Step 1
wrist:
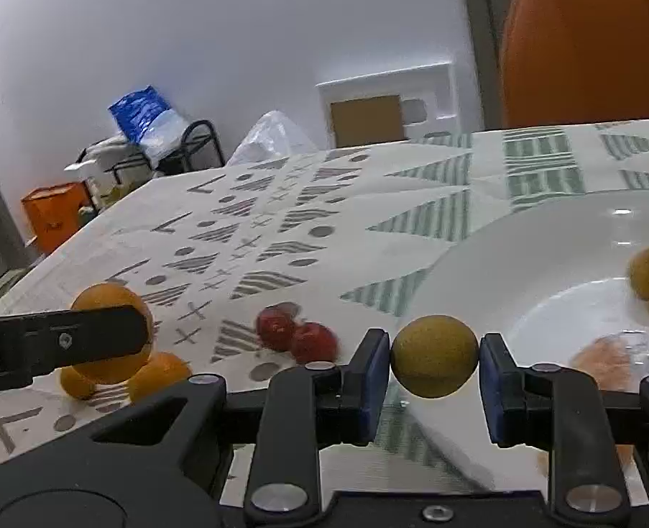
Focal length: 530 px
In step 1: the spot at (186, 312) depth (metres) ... 0.3
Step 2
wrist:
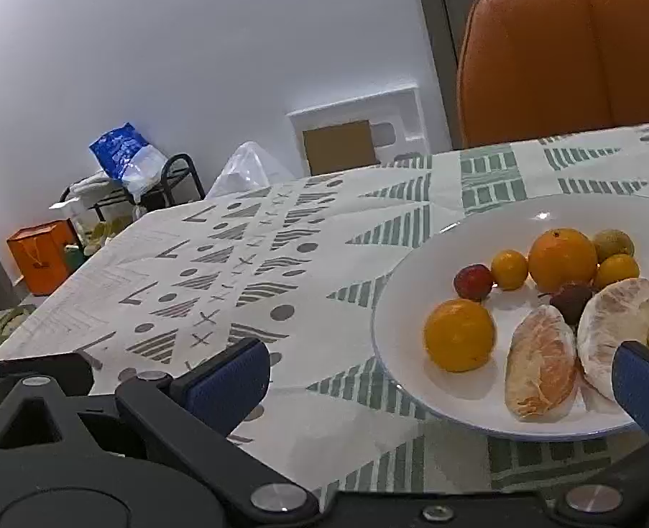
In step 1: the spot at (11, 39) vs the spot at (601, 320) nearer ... spot at (601, 320)
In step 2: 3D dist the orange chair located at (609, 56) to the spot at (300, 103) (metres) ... 1.3
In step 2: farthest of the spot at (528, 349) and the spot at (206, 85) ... spot at (206, 85)
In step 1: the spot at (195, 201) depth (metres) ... 0.5
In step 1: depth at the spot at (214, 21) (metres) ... 1.8
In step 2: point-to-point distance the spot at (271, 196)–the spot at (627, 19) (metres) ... 0.6
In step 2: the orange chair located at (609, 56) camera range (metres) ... 0.7
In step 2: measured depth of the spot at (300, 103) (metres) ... 1.8
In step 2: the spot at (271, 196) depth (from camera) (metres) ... 0.6
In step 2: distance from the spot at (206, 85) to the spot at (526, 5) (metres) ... 1.5
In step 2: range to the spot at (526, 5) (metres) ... 0.7
